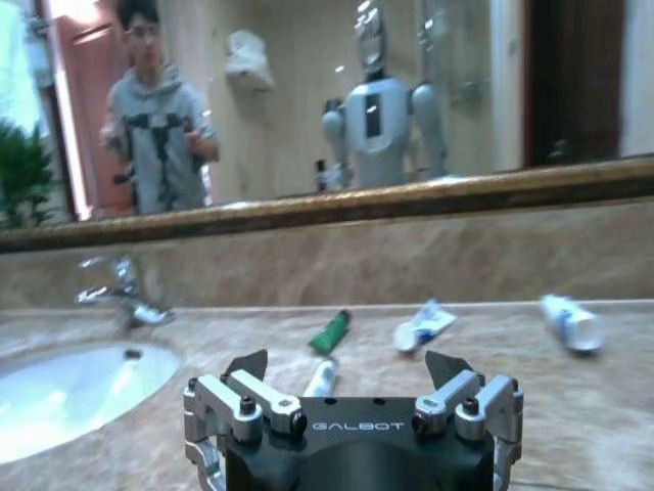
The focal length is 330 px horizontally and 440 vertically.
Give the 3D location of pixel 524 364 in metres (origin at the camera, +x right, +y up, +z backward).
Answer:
(0.252, -0.108, -0.427)

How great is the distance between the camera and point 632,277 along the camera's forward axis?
556 mm

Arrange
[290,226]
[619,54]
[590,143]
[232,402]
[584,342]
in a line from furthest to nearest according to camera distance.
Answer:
[590,143] → [619,54] → [290,226] → [584,342] → [232,402]

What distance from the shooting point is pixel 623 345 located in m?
0.443

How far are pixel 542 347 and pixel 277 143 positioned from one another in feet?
9.707

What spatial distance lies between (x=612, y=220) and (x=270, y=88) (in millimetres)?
2678

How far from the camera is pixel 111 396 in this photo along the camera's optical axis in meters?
0.503

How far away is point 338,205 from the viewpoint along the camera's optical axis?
2.153 feet

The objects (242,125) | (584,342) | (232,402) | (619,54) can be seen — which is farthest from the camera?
(242,125)

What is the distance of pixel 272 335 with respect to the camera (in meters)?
0.605

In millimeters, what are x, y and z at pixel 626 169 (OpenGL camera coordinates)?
(474, 100, -527)

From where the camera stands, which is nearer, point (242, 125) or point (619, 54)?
point (619, 54)

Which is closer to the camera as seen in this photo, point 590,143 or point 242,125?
point 590,143

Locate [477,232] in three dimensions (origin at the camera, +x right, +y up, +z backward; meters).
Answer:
(0.271, 0.027, -0.607)

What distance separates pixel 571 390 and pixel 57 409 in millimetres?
687

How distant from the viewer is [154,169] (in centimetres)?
167.2

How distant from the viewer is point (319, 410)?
14.3 cm

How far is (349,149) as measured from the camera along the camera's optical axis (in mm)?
1522

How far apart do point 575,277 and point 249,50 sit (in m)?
2.581

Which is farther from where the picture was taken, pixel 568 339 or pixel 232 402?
pixel 568 339

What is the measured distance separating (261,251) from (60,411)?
0.385m

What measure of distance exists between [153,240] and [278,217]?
1.100 feet

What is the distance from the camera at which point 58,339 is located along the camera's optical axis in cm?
72.3
